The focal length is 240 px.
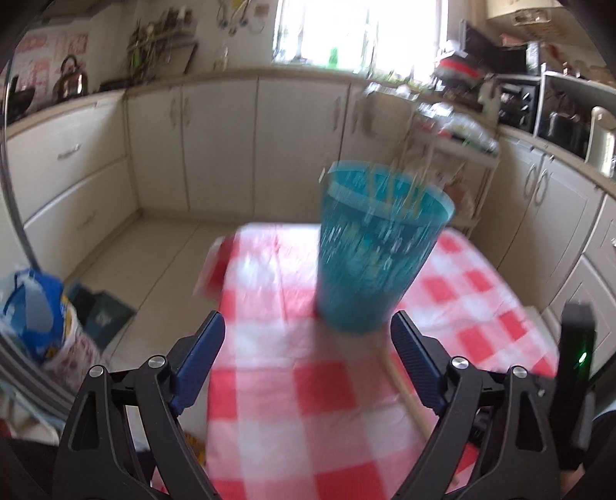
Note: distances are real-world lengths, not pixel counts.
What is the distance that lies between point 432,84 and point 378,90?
85.2 centimetres

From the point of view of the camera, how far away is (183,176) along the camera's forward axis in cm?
104.6

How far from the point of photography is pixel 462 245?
17.60 inches

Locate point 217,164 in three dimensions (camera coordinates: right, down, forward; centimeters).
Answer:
(-42.1, -40.4, 100.8)

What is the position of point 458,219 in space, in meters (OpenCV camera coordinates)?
(0.619, -0.128, 0.822)

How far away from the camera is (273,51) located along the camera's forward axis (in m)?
1.069

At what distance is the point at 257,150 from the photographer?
966 mm

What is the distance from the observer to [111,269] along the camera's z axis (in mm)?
830

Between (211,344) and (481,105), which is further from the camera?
(481,105)

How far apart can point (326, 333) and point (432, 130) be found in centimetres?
71.9

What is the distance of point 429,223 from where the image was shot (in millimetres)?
165

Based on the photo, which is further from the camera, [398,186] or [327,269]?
[398,186]

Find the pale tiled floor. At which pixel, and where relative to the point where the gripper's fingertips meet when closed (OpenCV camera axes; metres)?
[153, 262], offset (-0.697, 0.019, 0.788)

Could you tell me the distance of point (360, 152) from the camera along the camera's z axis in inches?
36.61

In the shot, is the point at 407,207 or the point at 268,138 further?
the point at 268,138

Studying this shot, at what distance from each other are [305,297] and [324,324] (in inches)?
1.79

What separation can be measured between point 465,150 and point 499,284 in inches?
20.34

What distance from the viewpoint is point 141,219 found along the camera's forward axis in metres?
1.171
